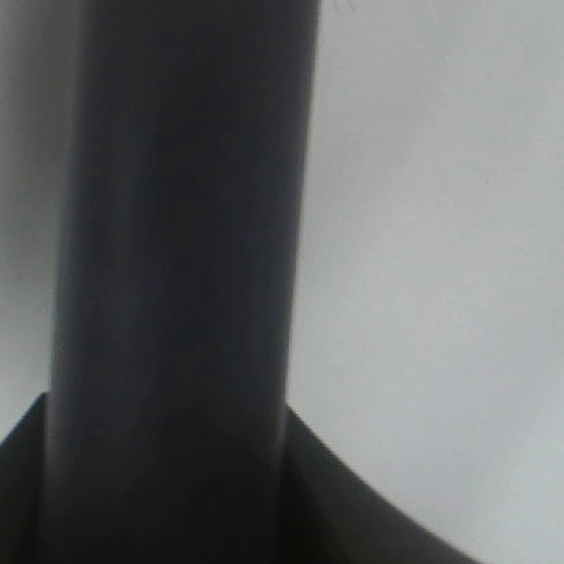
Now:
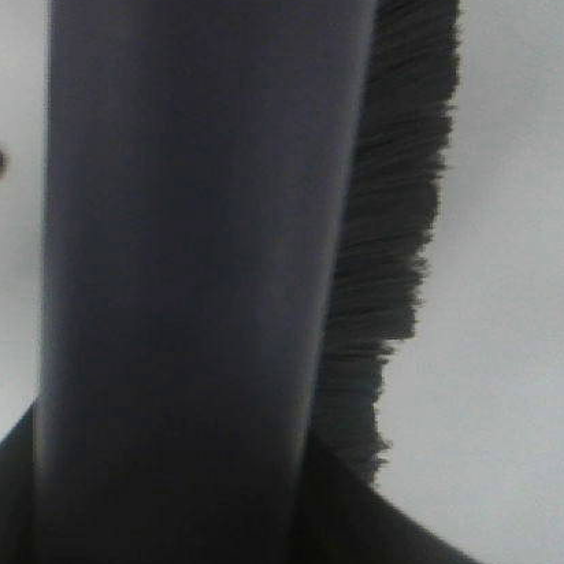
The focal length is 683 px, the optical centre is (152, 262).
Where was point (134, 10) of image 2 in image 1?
moved
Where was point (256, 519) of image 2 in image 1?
on the gripper
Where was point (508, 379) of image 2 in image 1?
out of view
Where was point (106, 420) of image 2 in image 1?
moved
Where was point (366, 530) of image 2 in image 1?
on the gripper
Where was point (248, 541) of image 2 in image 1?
on the gripper
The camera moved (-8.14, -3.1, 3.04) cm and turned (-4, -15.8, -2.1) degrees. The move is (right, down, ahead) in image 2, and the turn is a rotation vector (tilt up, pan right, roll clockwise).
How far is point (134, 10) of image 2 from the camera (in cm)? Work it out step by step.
Match in image 1: it moved, so can't triangulate
Estimated depth ≈ 6.2 cm
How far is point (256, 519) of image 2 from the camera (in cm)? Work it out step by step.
Match in image 1: it moves with the camera, so can't triangulate
Estimated depth ≈ 8.0 cm
